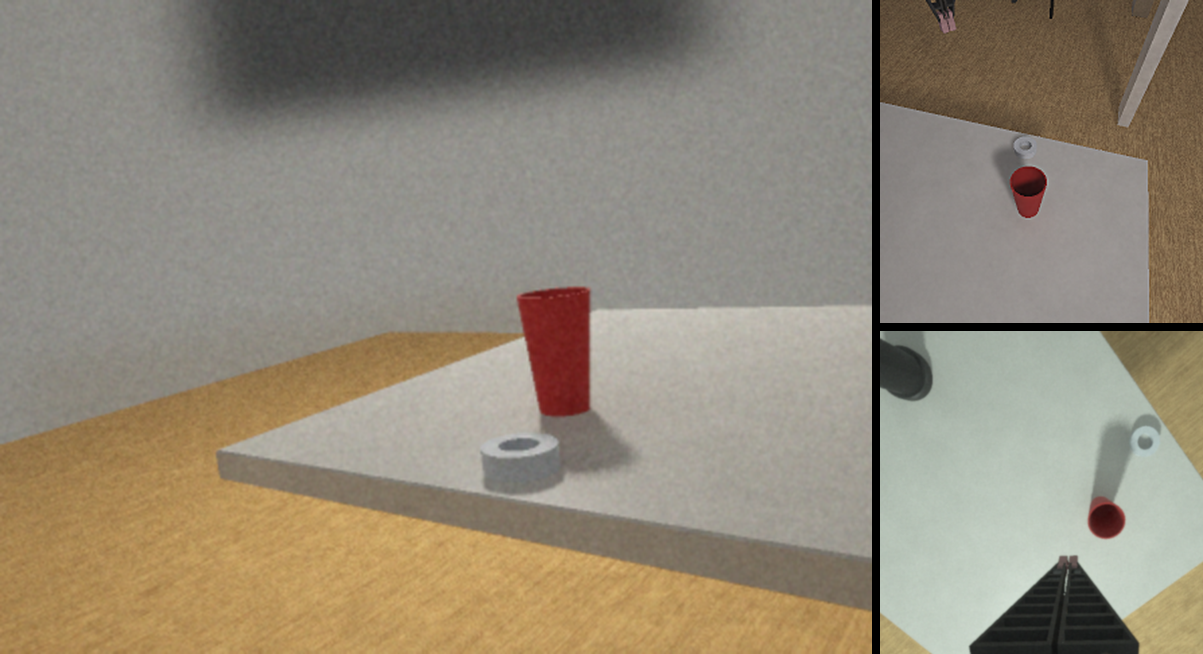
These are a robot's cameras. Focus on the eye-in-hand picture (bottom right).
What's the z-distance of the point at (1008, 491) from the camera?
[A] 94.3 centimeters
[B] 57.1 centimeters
[B]
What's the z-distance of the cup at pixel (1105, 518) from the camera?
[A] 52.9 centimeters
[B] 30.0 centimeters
[A]
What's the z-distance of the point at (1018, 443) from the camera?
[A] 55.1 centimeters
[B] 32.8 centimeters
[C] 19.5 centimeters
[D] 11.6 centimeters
[A]
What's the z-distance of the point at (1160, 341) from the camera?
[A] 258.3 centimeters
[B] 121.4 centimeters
[B]
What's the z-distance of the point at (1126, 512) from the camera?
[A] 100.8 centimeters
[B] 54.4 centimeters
[B]
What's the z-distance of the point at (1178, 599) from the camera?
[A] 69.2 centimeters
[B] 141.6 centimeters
[B]
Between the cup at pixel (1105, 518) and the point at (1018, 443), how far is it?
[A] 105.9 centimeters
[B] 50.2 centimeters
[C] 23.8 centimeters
[C]
